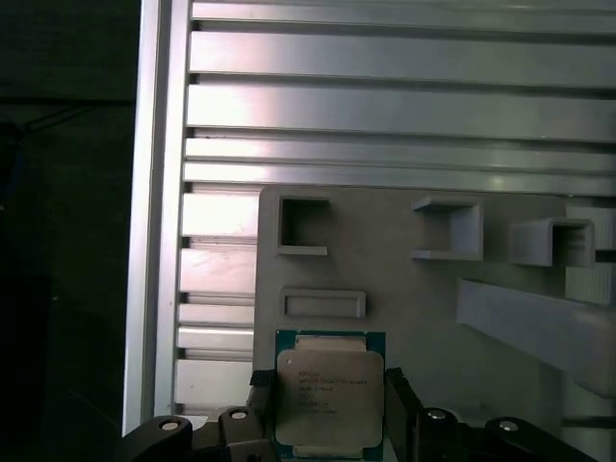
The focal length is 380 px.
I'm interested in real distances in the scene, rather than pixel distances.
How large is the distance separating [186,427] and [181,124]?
227 mm

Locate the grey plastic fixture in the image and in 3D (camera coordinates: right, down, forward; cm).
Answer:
(432, 288), at (8.9, 3.7, 26.8)

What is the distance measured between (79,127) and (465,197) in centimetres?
123.3

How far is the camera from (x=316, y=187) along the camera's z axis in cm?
27.3

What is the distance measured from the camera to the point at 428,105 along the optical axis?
0.279m

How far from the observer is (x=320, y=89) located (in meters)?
0.279

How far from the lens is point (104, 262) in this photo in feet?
3.687

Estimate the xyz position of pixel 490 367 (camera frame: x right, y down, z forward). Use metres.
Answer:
(0.130, 0.093, 0.267)

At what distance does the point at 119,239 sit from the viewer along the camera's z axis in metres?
1.127

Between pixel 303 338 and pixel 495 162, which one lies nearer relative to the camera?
pixel 303 338

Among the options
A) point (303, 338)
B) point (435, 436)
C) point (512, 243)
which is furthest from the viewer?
point (512, 243)

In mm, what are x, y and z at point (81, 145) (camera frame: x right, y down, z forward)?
(-676, -268, 1138)

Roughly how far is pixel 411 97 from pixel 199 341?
9.24 inches

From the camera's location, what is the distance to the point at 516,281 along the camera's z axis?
26.9 cm

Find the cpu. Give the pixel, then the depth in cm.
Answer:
[327,395], 15.0 cm

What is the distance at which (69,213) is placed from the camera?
1.131 meters

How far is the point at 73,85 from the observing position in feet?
3.786

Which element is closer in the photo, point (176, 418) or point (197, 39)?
point (176, 418)

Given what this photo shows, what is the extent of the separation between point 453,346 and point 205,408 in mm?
182
